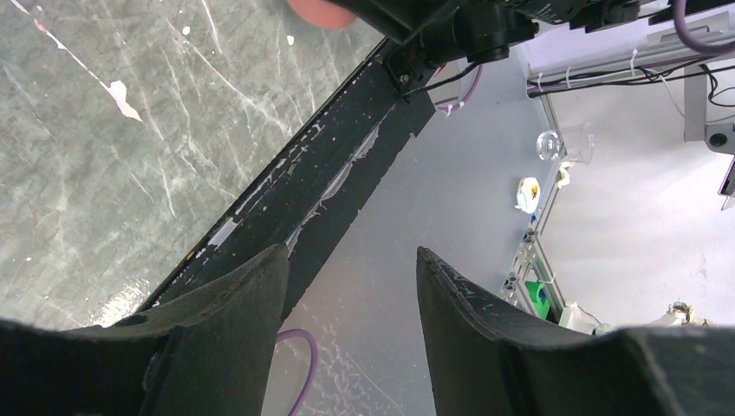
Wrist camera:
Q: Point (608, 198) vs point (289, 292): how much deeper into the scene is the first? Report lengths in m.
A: 0.711 meters
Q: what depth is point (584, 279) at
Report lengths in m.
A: 1.510 meters
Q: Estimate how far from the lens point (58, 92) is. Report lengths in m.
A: 0.264 meters
